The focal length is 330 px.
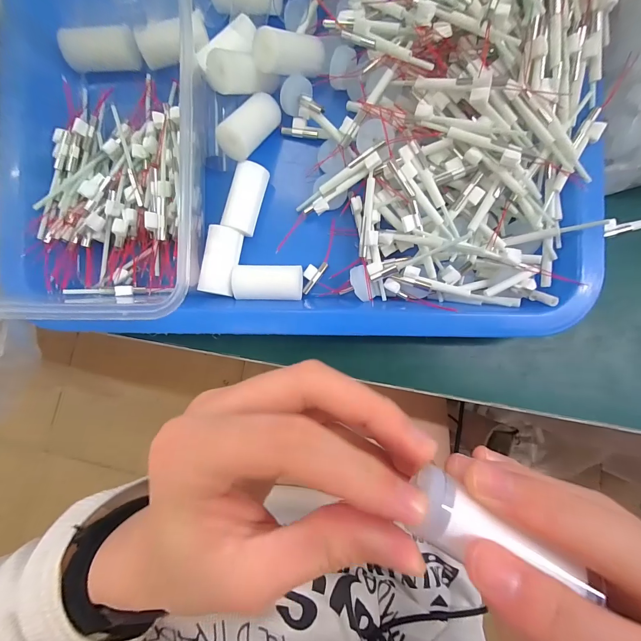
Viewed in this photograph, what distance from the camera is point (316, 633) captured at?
0.26 metres

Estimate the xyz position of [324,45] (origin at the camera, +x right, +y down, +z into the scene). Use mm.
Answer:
(2, -164, 196)

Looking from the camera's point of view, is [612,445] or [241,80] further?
[612,445]

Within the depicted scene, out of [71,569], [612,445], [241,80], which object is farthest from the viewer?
[612,445]

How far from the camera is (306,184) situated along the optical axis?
0.684 feet

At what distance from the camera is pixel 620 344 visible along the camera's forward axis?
0.647 ft

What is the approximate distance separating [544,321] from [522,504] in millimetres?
120

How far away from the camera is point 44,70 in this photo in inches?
7.71

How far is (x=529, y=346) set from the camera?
20.2cm

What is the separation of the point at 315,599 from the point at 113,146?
365 mm

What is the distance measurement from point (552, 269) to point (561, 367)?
0.06 meters

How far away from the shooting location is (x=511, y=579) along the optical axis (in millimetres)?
84

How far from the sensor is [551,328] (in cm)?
17.7

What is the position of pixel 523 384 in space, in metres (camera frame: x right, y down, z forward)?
(0.125, 0.039, 0.202)

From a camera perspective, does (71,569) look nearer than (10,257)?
Yes

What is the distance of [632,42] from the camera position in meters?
0.17

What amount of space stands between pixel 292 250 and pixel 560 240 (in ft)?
0.51

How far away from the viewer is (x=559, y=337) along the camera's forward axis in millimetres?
202

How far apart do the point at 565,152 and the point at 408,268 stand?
96mm

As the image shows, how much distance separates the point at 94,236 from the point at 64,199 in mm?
26

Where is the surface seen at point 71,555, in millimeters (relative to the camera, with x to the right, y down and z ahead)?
(-118, 111, 156)

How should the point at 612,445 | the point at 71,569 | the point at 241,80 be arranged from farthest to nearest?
the point at 612,445 → the point at 241,80 → the point at 71,569

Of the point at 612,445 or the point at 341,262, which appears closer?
the point at 341,262
